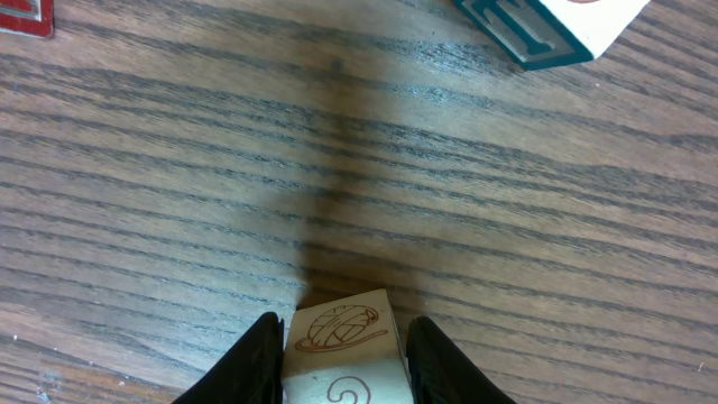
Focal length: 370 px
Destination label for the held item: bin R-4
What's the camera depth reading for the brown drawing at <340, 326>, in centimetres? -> 9.7 cm, roughly.
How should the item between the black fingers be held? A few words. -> Gently, by opposite sides
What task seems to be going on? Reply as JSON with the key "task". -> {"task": "grasping a block"}
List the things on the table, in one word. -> Blocks
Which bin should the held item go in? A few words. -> Bin R-4
